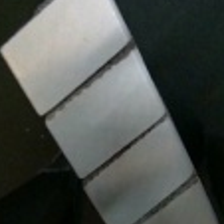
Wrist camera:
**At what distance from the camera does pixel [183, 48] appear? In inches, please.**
5.6 inches

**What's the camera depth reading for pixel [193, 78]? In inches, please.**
5.7 inches

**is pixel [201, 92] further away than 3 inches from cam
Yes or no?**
yes

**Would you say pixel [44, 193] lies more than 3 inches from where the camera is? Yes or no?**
yes

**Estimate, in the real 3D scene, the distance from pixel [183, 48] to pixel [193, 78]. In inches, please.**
0.5 inches

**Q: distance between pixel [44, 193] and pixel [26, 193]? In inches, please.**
0.2 inches

